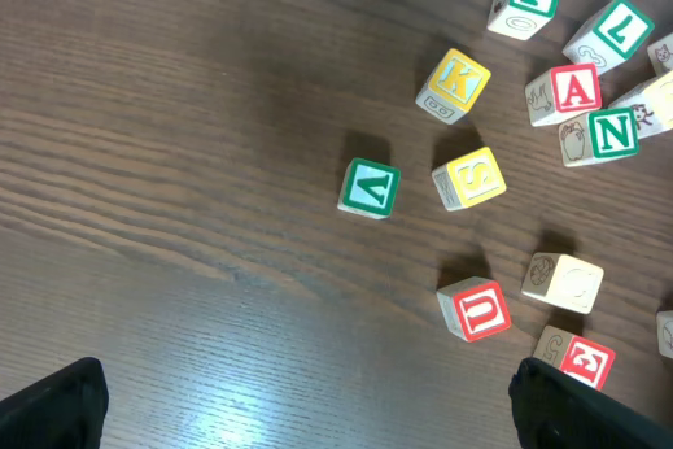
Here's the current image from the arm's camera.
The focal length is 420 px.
the yellow block at x=459, y=79 est. width (metres): 0.031
true width of the green-edged wooden cube at x=372, y=179 (metres): 0.032
the yellow block at x=459, y=79 depth (from camera) (metres): 0.260
sensor-to-green-edged wooden cube at x=372, y=179 distance (metres): 0.257
